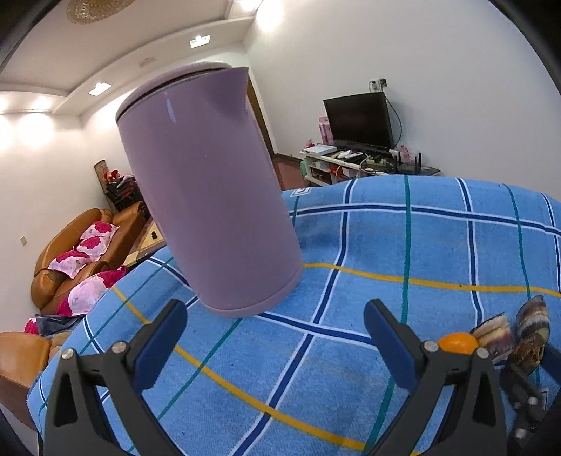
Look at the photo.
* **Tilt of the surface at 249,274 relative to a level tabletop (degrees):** 85
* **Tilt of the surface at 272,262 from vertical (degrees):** 4
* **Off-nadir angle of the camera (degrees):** 61
